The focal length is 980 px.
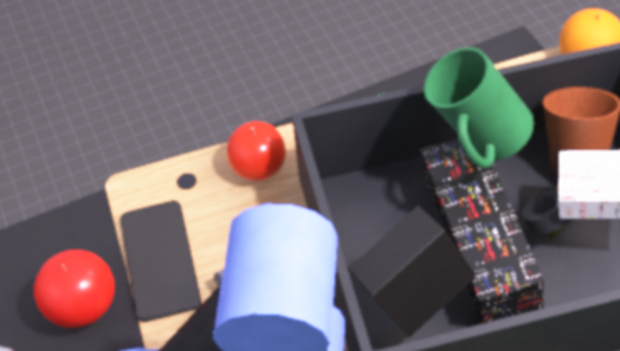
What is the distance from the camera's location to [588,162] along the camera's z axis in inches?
39.98

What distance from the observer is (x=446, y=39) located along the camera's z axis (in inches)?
97.53

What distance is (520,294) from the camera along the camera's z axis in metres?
0.97

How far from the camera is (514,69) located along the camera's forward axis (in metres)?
1.07

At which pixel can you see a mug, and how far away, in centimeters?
(483, 111), 97.4 centimeters

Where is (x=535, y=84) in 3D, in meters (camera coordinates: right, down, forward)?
(0.253, -0.102, 1.095)

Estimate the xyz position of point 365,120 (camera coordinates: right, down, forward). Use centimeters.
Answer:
(6.1, -6.1, 107.4)

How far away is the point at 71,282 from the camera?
100.1cm

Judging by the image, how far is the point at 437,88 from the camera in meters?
1.02

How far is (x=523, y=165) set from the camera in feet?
3.73

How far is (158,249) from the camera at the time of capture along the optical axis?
109.3 centimetres

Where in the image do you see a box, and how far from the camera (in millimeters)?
(484, 234), 1003 millimeters
